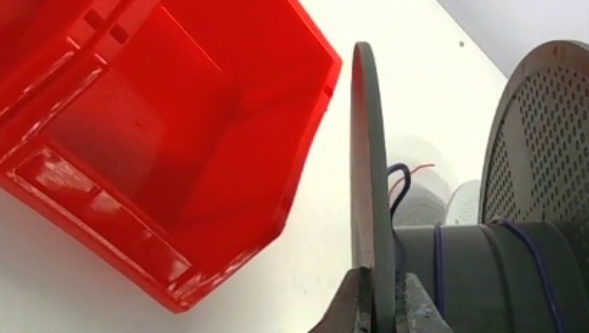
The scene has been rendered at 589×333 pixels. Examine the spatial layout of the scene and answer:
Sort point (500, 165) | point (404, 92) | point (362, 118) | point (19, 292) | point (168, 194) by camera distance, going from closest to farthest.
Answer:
point (362, 118) → point (500, 165) → point (19, 292) → point (168, 194) → point (404, 92)

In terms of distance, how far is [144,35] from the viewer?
0.385 m

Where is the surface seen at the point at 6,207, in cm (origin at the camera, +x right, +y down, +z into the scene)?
(-12.7, 1.9, 30.3)

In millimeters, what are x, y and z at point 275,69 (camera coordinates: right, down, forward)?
(-11, -61, 407)

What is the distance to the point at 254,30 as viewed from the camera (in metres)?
0.393

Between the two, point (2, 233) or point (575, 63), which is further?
point (2, 233)

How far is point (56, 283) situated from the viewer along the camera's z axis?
1.011 ft

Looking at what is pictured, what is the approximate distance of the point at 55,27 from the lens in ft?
0.897

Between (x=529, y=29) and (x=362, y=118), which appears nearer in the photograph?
(x=362, y=118)

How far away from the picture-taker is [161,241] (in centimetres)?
30.3

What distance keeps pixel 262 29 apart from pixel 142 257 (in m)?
0.160

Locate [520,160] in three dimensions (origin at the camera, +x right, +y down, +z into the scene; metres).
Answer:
(0.081, -0.003, 0.214)

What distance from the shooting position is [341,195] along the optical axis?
492 millimetres

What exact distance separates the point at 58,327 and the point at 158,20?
0.188 meters

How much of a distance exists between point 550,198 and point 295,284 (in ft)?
0.846

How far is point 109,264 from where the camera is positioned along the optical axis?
0.330m

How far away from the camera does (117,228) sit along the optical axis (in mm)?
296

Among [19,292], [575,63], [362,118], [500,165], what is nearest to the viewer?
[362,118]

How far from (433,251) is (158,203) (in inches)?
8.39

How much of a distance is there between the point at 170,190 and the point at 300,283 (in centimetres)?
11.7

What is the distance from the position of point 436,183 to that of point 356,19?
0.570ft

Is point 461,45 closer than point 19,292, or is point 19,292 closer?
point 19,292

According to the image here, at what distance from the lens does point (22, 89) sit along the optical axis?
263 millimetres
